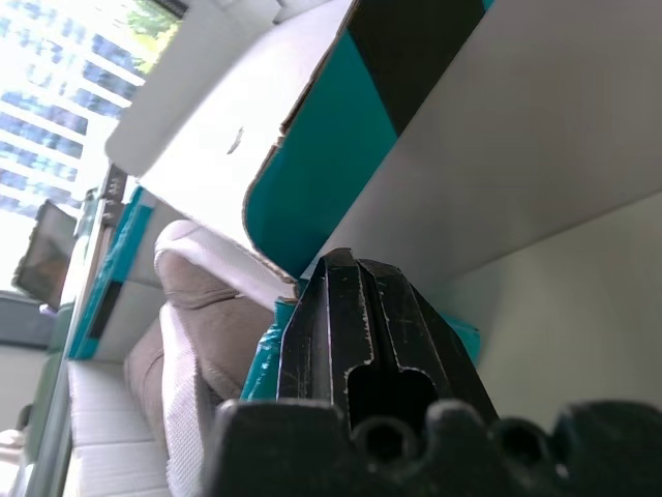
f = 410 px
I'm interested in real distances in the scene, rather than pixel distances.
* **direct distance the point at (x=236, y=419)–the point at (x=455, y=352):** 3.6 centimeters
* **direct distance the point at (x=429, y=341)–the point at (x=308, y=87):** 4.8 centimeters
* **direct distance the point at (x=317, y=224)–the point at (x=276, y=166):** 1.6 centimeters
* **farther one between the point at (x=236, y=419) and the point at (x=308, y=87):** The point at (x=308, y=87)
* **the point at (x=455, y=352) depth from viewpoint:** 6.6 centimeters
